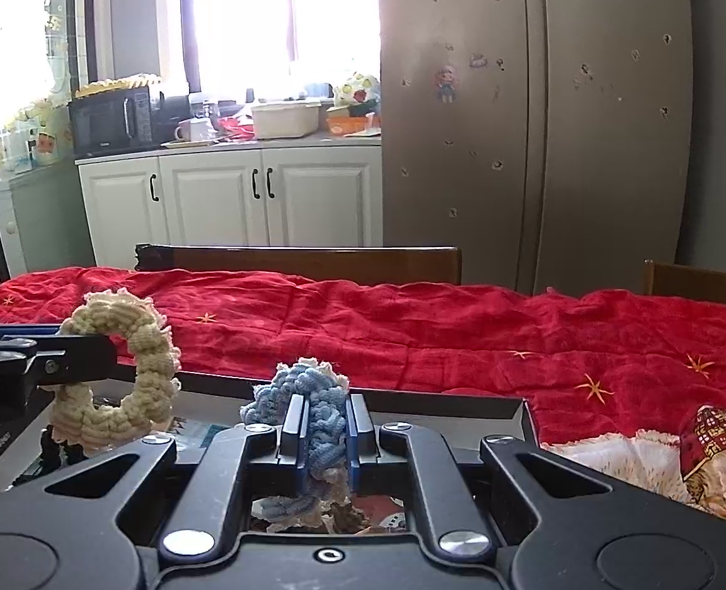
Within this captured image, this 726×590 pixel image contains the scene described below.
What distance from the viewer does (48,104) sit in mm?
1644

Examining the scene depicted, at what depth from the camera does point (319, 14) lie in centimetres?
178.4

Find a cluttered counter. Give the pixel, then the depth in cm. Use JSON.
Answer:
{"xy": [269, 138], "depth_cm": 169.9}

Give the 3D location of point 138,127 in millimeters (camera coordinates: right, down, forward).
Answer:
(-888, -677, 1642)

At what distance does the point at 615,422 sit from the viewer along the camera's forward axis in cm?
28.4

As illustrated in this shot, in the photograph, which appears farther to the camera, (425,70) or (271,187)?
(271,187)

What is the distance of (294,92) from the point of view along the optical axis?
73.19 inches

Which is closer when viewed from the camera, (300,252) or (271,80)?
(300,252)

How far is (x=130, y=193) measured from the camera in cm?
175.5

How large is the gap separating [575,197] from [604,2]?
0.555 metres

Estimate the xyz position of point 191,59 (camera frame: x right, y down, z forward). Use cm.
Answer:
(-80.5, -113.2, 193.7)

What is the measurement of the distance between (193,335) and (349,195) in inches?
51.46

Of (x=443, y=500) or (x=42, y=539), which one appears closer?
(x=42, y=539)

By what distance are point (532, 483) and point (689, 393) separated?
1.065ft

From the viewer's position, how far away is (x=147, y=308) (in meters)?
0.183

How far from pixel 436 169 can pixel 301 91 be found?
0.930m

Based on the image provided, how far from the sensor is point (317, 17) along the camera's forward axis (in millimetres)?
1791

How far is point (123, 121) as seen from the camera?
1642mm
